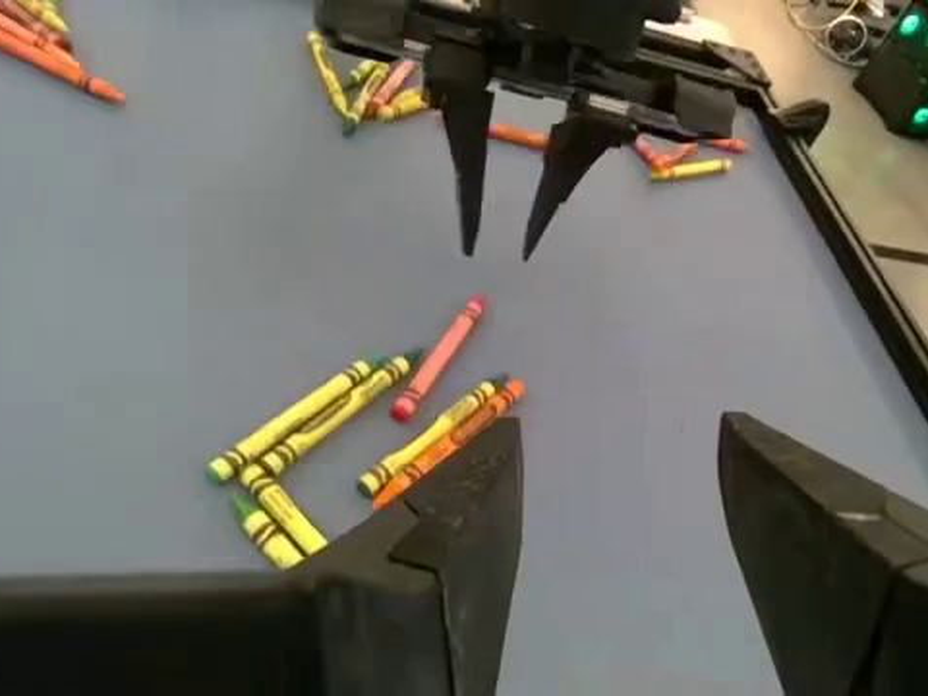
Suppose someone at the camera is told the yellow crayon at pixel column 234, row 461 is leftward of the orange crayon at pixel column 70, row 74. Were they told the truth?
no
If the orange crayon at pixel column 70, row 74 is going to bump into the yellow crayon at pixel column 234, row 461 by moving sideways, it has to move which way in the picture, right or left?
right
